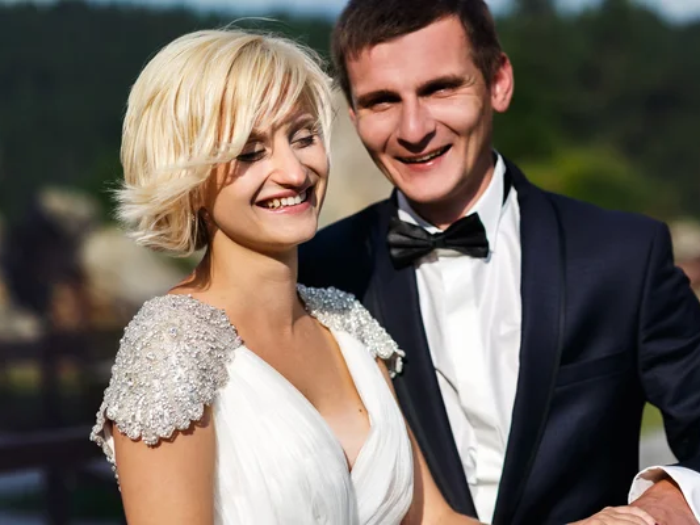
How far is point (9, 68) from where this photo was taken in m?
24.2

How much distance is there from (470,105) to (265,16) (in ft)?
1.87

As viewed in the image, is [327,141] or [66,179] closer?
[327,141]

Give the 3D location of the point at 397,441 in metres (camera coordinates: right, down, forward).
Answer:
(0.10, 0.37, 2.45)

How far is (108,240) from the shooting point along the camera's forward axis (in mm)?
17021

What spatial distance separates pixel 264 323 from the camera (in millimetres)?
2350

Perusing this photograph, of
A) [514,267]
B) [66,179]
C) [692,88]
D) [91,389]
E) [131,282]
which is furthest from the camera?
[692,88]

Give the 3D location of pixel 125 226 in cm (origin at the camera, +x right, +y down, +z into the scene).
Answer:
(-45, -7, 238)

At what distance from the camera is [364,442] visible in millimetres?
2396

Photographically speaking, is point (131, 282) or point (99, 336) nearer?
point (99, 336)

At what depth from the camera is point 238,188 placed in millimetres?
2246

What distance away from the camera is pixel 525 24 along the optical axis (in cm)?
3154

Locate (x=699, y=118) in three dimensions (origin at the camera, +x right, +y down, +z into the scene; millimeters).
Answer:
(9491, -3907, 31984)

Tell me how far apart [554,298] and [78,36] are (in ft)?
77.5

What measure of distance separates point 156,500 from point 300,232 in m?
0.59

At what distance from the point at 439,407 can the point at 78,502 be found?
7.13m

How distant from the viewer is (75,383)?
13419 millimetres

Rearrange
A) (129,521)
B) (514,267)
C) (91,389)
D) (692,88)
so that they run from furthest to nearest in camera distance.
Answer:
(692,88), (91,389), (514,267), (129,521)

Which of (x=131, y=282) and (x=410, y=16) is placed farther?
(x=131, y=282)

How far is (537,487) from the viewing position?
2.68m

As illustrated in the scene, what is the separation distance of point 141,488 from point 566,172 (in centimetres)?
1728

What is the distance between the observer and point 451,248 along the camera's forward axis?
2.93 m

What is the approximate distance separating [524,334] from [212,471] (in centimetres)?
94
